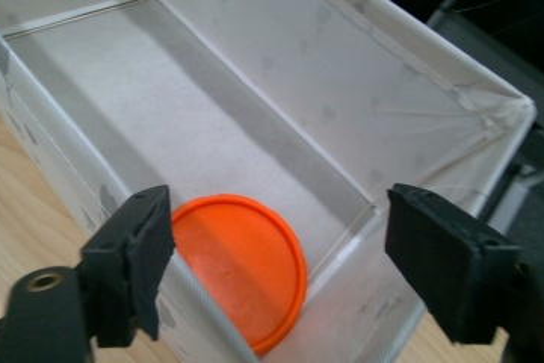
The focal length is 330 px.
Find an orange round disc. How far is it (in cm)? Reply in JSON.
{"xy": [241, 265], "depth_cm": 31.5}
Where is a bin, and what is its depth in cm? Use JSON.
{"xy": [160, 99], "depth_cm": 40.1}
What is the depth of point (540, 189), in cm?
159.1
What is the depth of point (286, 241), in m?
0.335
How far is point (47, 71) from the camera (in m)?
0.382
